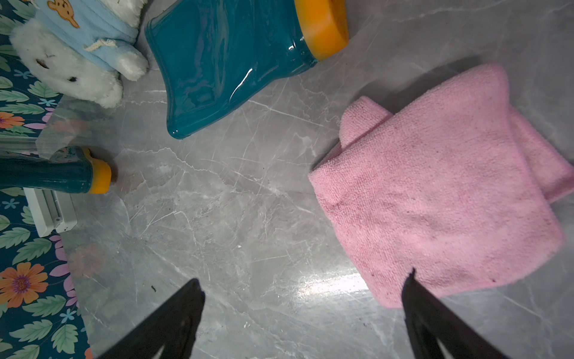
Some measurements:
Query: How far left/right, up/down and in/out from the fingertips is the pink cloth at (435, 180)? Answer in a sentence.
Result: Reaching the pink cloth means the fingers travel 120 mm to the right, 9 mm up and 90 mm forward.
